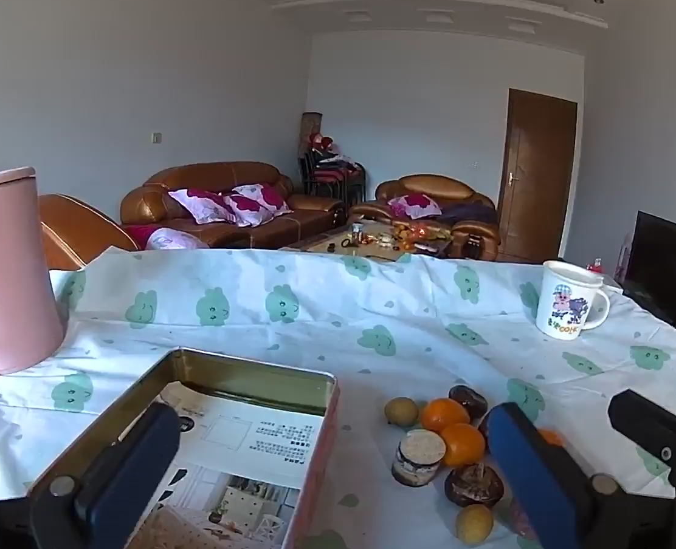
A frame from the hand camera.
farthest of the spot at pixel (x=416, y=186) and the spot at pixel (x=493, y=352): The spot at pixel (x=416, y=186).
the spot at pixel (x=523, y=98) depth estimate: 372.7 cm.
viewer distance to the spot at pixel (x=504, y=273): 58.3 cm.
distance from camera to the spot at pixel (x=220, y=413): 28.8 cm.
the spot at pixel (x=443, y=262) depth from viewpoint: 57.0 cm.
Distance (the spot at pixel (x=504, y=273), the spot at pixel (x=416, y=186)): 369.3 cm.
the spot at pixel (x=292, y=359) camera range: 38.4 cm.
